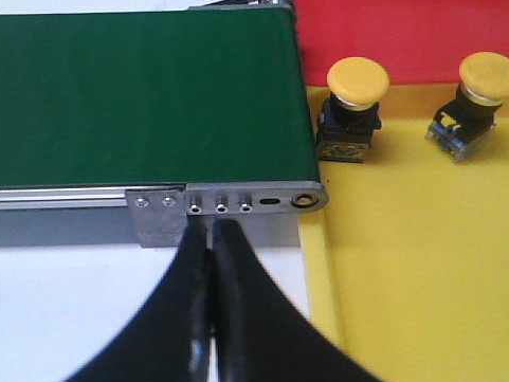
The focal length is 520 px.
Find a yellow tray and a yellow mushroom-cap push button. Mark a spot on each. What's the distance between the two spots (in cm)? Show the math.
Yellow tray: pixel (428, 247), depth ≈ 33.6 cm
Yellow mushroom-cap push button: pixel (357, 79), depth ≈ 32.6 cm
Gap in the image plane ≈ 11.7 cm
Depth gap = 33.6 - 32.6 = 1.0 cm
Distance = √(gap in the image plane² + depth gap²) = √(11.7² + 1.0²) = 11.7 cm
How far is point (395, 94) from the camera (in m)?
0.390
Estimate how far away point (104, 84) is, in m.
0.341
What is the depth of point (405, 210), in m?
0.353
